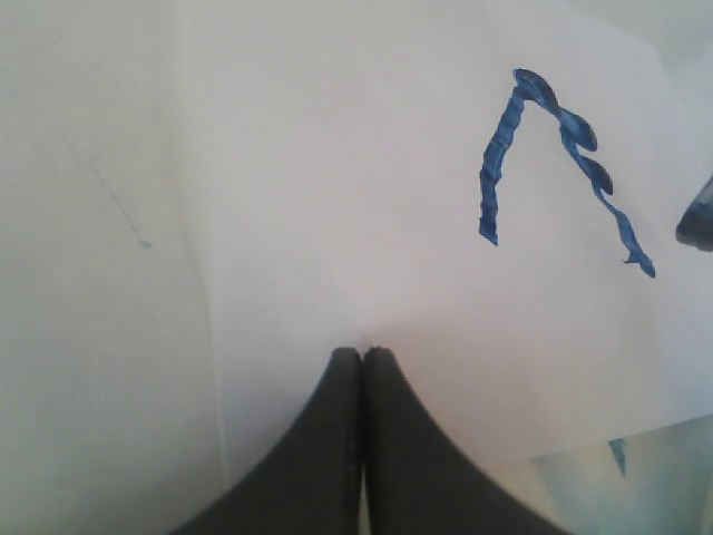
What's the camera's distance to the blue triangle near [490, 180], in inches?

7.5

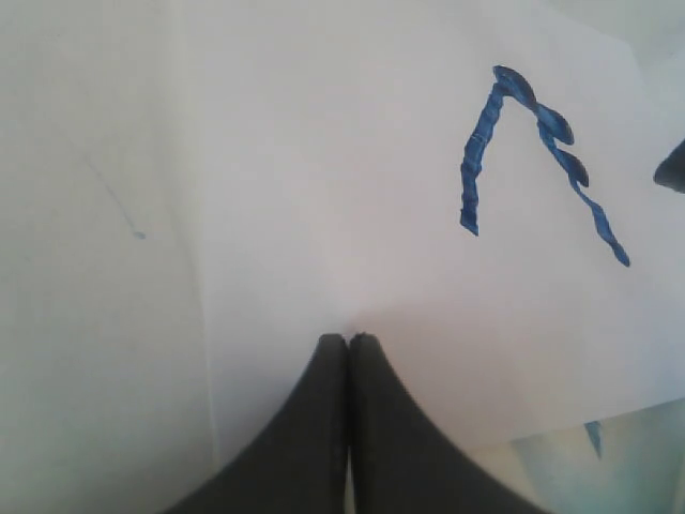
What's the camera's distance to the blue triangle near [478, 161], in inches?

7.7

